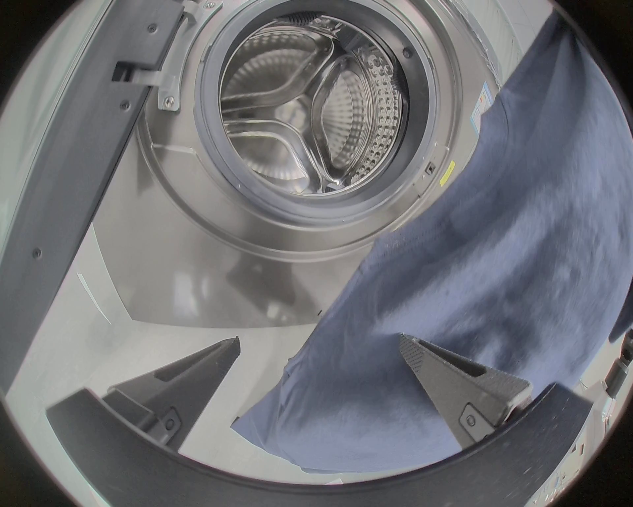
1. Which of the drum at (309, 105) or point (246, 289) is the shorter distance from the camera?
That's point (246, 289).
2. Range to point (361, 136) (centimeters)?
Depth: 46.0 centimetres.
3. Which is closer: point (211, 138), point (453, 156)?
Point (211, 138) is closest.
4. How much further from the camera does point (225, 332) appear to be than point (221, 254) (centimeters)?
Roughly 11.7 centimetres farther from the camera.
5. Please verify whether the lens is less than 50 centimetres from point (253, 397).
yes
